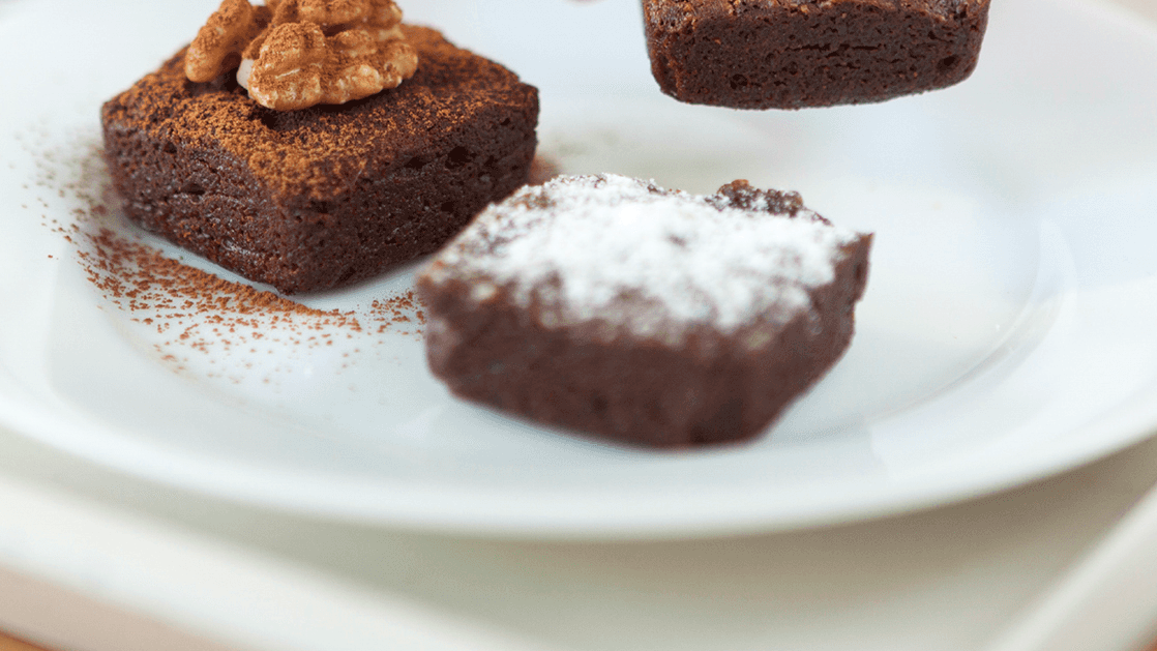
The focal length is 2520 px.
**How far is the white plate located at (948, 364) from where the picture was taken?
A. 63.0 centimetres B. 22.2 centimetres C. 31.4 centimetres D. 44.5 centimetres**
C. 31.4 centimetres

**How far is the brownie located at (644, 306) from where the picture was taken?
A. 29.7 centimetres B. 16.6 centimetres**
A. 29.7 centimetres

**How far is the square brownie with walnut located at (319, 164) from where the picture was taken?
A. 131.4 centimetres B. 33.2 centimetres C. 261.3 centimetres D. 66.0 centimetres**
B. 33.2 centimetres

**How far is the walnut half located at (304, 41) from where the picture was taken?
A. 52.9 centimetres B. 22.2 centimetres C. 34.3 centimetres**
C. 34.3 centimetres

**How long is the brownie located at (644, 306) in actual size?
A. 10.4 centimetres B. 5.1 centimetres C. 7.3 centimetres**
B. 5.1 centimetres

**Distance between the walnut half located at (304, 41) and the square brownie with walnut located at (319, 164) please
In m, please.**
0.019 metres

